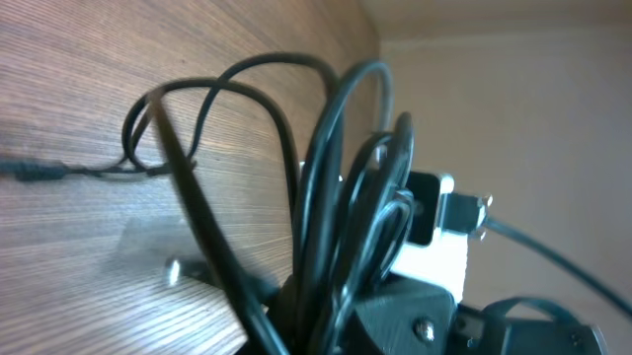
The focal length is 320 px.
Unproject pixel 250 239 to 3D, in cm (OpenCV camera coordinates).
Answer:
(-8.9, 8.1, 42.9)

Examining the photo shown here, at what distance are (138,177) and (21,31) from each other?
12.2 cm

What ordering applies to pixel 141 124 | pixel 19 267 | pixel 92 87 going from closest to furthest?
pixel 19 267 < pixel 92 87 < pixel 141 124

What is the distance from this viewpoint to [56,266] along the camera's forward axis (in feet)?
0.729

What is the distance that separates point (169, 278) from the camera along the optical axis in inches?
12.33

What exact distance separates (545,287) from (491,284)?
0.375 feet

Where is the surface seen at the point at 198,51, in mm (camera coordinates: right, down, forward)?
(-117, -126, 317)

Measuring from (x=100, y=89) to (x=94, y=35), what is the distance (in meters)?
0.038

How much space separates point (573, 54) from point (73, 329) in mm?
1003

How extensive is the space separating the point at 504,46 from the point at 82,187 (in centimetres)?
90.1

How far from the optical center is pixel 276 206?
1.590 ft

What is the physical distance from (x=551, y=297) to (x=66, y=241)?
92.2cm

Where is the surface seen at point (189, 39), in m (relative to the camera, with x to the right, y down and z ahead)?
(-0.122, -0.132, 0.304)

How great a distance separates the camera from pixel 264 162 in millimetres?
442

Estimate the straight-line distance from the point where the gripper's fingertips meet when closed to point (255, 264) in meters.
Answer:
0.373

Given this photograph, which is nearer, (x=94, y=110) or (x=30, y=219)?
(x=30, y=219)

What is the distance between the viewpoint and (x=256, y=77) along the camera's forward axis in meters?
0.402

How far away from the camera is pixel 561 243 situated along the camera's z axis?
2.416ft

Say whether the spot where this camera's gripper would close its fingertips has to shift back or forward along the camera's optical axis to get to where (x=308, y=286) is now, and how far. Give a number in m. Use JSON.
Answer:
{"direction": "back", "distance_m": 0.021}

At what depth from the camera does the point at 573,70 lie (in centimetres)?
73.3

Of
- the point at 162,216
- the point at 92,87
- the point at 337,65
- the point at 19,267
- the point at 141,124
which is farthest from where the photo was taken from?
the point at 337,65

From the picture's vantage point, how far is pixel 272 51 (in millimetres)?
427

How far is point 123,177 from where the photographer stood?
26.0 cm

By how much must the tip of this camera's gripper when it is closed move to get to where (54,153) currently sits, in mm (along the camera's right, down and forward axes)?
(-176, -51, 118)

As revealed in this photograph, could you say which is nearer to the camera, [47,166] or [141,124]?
[47,166]

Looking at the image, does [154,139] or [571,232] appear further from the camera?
[571,232]

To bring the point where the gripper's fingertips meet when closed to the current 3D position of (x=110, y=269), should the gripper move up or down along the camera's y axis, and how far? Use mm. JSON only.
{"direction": "down", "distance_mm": 40}
